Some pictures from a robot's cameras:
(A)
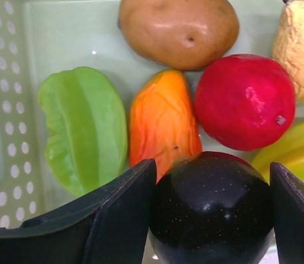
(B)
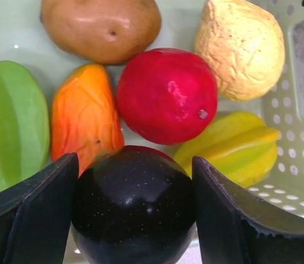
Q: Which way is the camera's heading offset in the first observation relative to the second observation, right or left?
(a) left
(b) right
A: (a)
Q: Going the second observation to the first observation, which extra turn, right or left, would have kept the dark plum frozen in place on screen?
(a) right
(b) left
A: (a)
